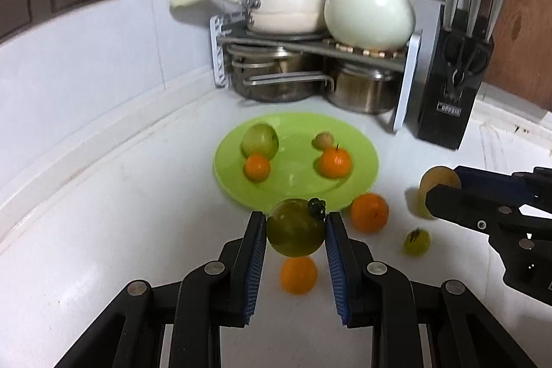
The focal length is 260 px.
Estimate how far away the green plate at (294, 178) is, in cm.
35.0
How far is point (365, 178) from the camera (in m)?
0.319
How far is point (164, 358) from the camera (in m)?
0.148
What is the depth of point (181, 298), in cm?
6.2
